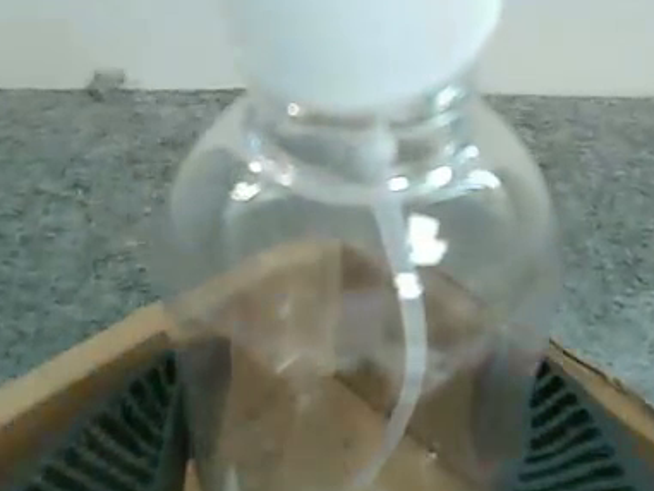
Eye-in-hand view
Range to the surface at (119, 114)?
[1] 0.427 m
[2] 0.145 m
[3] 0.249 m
[3] 0.249 m
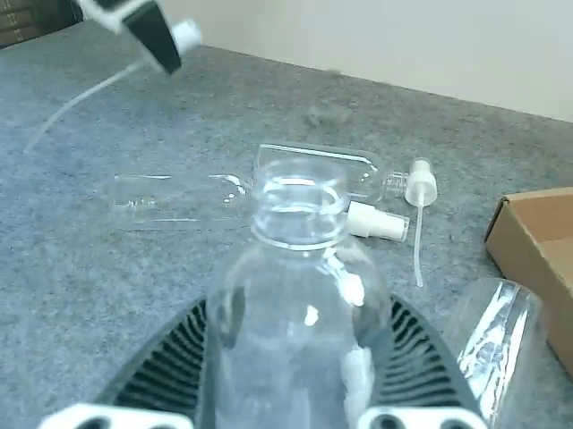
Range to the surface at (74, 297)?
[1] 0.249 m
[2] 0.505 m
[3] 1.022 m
[1] 0.249 m
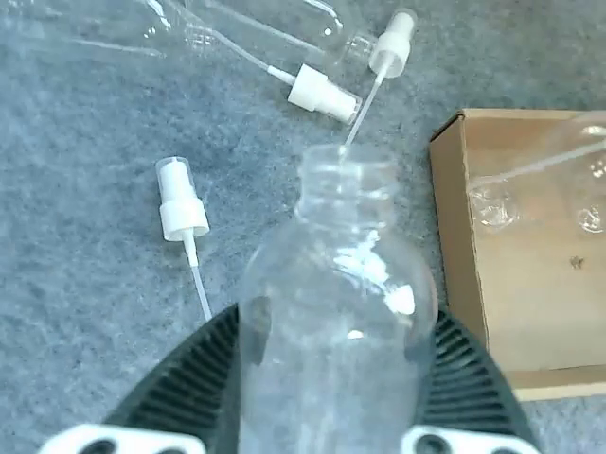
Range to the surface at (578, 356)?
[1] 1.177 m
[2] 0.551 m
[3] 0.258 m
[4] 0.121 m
[3] 0.258 m
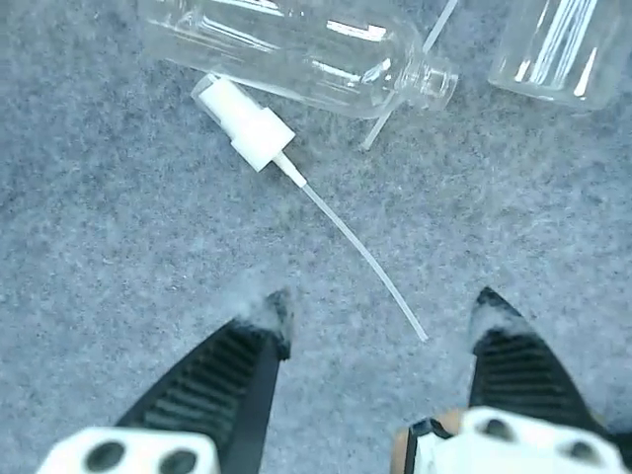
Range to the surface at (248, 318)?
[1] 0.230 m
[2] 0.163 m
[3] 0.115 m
[3] 0.115 m
